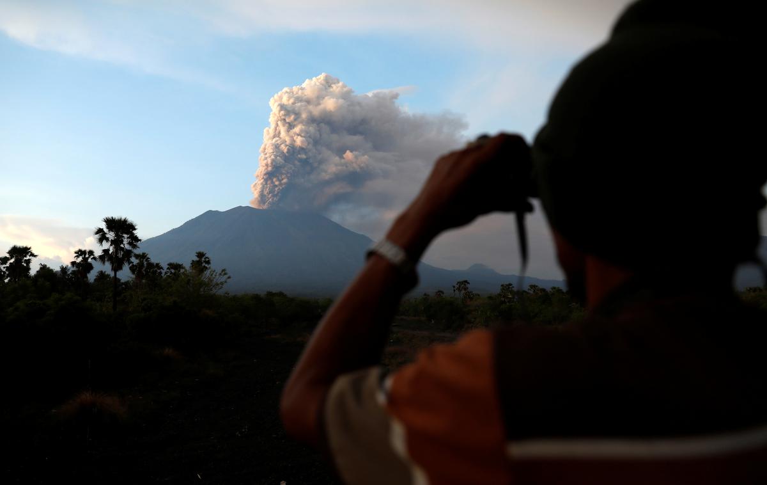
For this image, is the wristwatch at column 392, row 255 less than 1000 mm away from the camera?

Yes.

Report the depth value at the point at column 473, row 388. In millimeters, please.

Roughly 522 mm from the viewpoint.

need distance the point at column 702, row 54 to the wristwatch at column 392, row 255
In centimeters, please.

About 40.4 cm.

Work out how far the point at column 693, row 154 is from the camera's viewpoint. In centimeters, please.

Its depth is about 57.2 cm.

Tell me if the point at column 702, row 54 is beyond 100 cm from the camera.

No.

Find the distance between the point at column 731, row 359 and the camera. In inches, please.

About 20.7 in from the camera.

